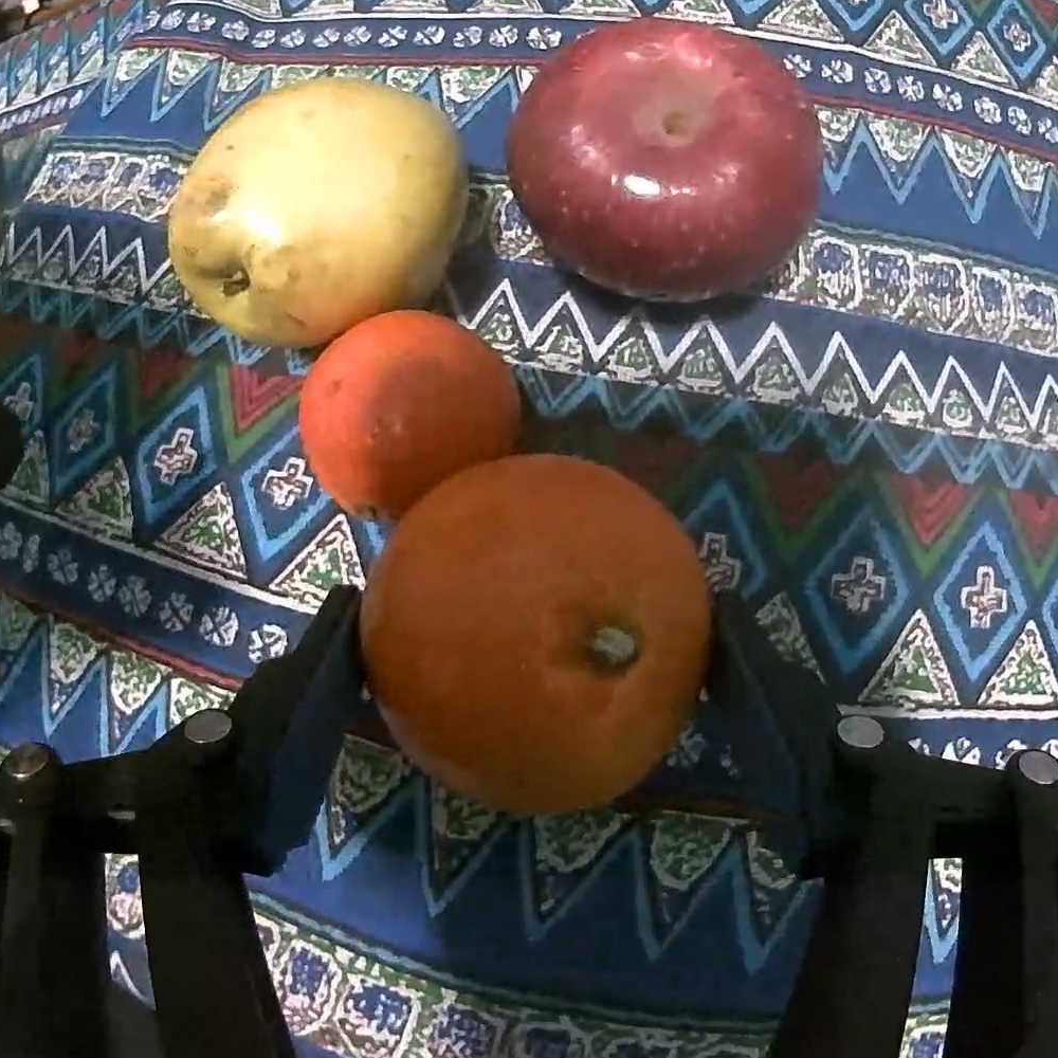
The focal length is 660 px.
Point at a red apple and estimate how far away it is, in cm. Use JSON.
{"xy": [663, 147], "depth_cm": 11.7}
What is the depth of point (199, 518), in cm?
16.0
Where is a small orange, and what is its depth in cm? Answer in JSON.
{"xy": [411, 400], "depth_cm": 12.2}
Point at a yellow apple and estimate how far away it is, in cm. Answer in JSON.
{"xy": [316, 214], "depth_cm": 11.4}
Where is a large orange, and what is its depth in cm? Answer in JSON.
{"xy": [534, 610], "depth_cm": 9.0}
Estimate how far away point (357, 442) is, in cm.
12.3
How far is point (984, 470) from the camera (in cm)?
14.2
